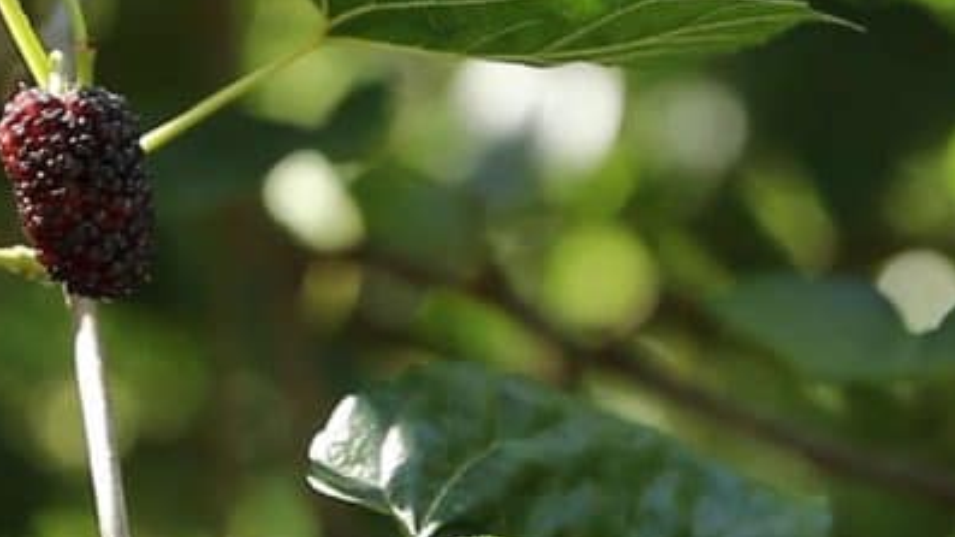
**Question:** In this picture, how far from the camera is the dark ripe mulberry near (80, 186) (cm)?
**Answer:** 44.7 centimetres

**Question:** I want to know how far the branch near (82, 307) is from the camera. Give it in cm.
**Answer:** 46.2 centimetres

**Question:** What does the dark ripe mulberry near (80, 186) measure across (cm)?
**Answer:** 1.4 centimetres

**Question:** I need the length of the dark ripe mulberry near (80, 186). Give it in cm.
**Answer:** 2.3 centimetres

